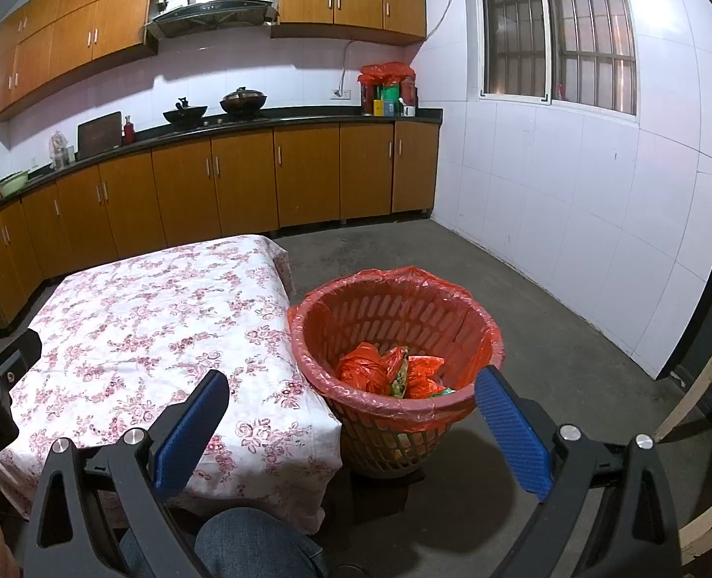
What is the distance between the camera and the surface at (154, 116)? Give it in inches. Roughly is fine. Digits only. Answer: 63
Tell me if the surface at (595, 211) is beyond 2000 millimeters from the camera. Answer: No.
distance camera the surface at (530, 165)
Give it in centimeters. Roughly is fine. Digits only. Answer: 132
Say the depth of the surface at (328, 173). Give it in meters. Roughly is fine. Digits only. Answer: 1.84
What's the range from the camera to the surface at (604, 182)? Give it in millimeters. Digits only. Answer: 941
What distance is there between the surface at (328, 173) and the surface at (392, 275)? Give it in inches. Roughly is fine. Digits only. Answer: 60
